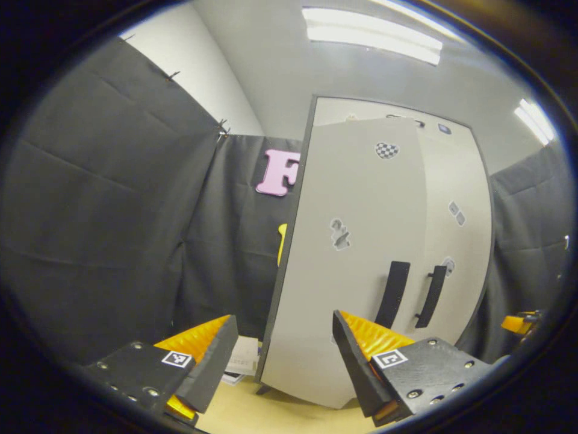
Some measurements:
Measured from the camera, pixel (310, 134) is 449 mm away.
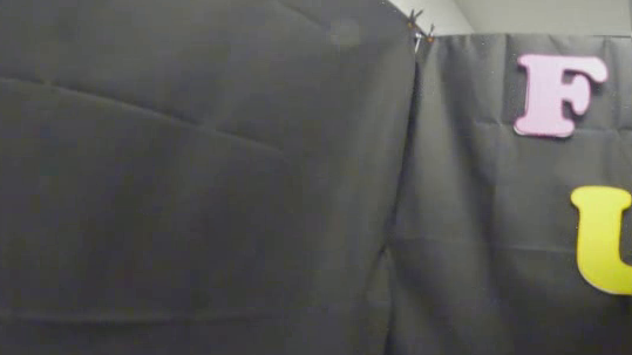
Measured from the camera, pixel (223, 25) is 796 mm away.
